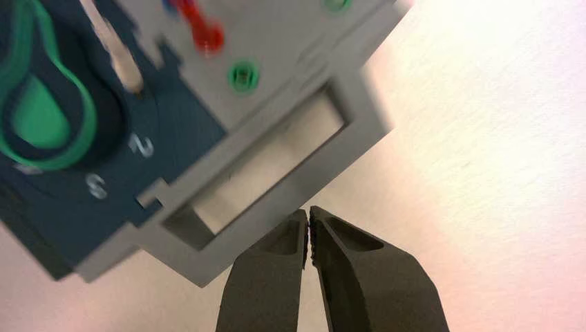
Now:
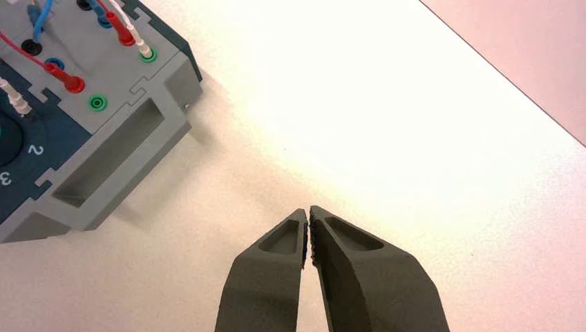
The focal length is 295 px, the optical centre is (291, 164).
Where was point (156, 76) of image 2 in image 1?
[348, 38]
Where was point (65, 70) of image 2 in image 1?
[197, 6]
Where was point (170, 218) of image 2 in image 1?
hidden
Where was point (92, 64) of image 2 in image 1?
[241, 0]
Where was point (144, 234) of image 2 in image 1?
hidden
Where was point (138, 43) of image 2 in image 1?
out of view
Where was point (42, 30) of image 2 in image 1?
out of view
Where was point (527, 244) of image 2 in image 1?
out of view
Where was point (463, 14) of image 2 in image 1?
out of view
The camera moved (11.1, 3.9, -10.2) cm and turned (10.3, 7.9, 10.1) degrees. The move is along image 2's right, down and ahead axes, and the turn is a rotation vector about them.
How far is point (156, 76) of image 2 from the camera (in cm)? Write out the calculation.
Match in image 1: (348, 38)
Lens distortion: small
Corrected for the turn = (348, 38) rotated by (-10.3, -7.9, -10.1) degrees = (288, 94)
Parallax in x = 288 - 156 = 132 px
Pixels from centre = 288 - 291 = -3 px
Depth = (focal length · move right - pixels from centre · move ahead) / parallax = (295 · 11.1 - (-3) · (-10.2)) / 132 = (3274.5 - 30.6) / 132 = 3243.9 / 132 = 24.6 cm
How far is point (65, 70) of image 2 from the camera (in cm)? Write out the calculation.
Match in image 1: (197, 6)
Lens distortion: small
Corrected for the turn = (197, 6) rotated by (-10.3, -7.9, -10.1) degrees = (137, 83)
Parallax in x = 137 - 65 = 72 px
Pixels from centre = 137 - 291 = -154 px
Depth = (focal length · move right - pixels from centre · move ahead) / parallax = (295 · 11.1 - (-154) · (-10.2)) / 72 = (3274.5 - 1570.8) / 72 = 1703.7 / 72 = 23.7 cm
